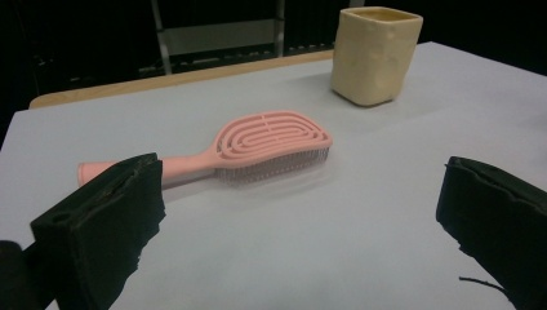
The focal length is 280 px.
Where in the image do you see the hairbrush, and how far from the camera (in inches)? -> x=258, y=146, 9.8 inches
Is the cream cup at x=376, y=54 out past 8.9 inches from the camera? -> yes
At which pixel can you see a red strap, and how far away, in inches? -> There isn't a red strap in this view.
